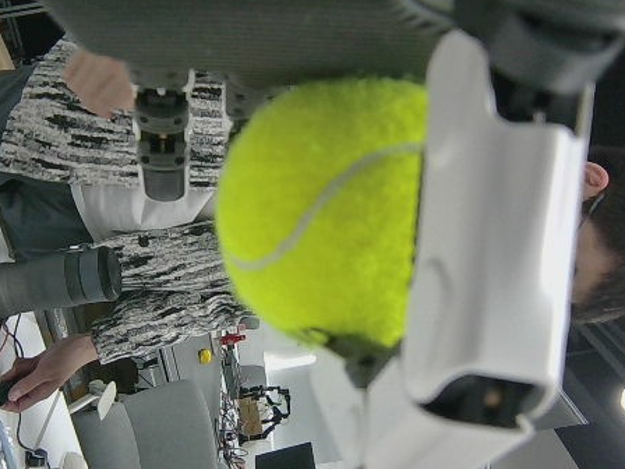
Tell me the distance from the viewpoint to the spot at pixel (382, 338). A rough figure will do.
Answer: 8 centimeters.
Please verify whether the lens is less than 4 centimeters from the spot at pixel (470, 381).
Answer: No.
Find the distance between the spot at pixel (149, 173) and the camera. A rough figure will do.
Answer: 18 centimeters.
Depth estimate for the spot at pixel (182, 38), please. A rough figure will do.
Answer: 8 centimeters.
Tell me how far into the scene the spot at pixel (512, 349) sits, measured from the camera. A rough figure will do.
Answer: 6 centimeters.
Need depth of the spot at pixel (161, 48) from the camera. A rough figure will do.
Answer: 8 centimeters.
Roughly how far is the spot at pixel (382, 338) from the spot at pixel (161, 48) in the actual scene? A rough figure will do.
Answer: 4 centimeters.
The spot at pixel (149, 173) is how far from the spot at pixel (470, 381)? A rough figure will do.
Answer: 14 centimeters.
